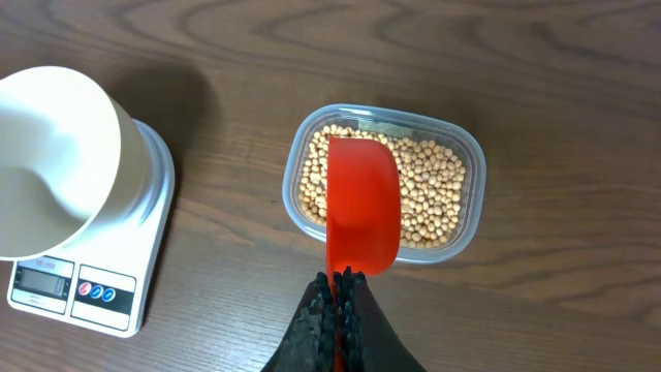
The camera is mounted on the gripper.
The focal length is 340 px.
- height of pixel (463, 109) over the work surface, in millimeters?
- 0 millimetres
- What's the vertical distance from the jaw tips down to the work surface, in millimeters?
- 246 millimetres
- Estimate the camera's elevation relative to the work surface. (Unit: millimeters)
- 344 millimetres
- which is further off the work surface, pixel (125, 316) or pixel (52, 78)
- pixel (52, 78)
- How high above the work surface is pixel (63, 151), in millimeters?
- 43 millimetres
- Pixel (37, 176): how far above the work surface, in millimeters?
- 43 millimetres
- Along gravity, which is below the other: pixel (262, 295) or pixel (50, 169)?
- pixel (262, 295)
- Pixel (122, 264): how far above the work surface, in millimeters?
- 21 millimetres
